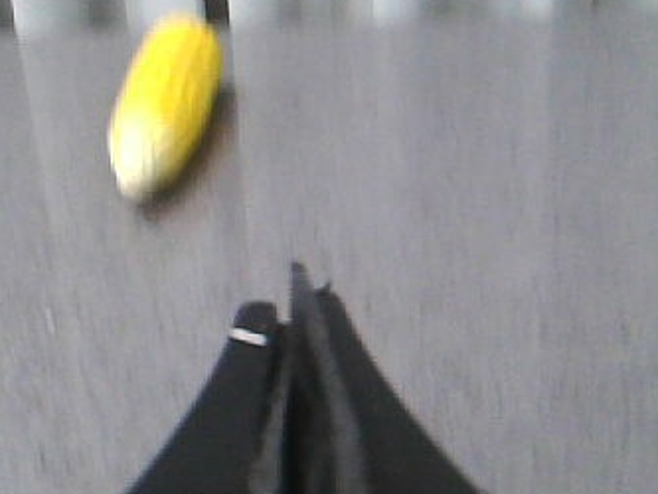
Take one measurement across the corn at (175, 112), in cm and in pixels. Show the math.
True size ≈ 4.8 cm
Edges: (122, 91), (206, 125)
Size in pixels = √((206 - 122)² + (125 - 91)²) = 91 px
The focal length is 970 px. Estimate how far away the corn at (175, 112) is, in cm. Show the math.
Distance from the camera = focal length × true size / size in pixels = 970 × 4.8 / 91 = 51.2 cm
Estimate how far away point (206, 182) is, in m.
0.505
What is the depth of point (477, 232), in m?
0.438
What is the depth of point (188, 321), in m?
0.385
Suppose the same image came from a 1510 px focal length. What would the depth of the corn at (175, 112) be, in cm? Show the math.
Distance from the camera = focal length × true size / size in pixels = 1510 × 4.8 / 91 = 79.6 cm
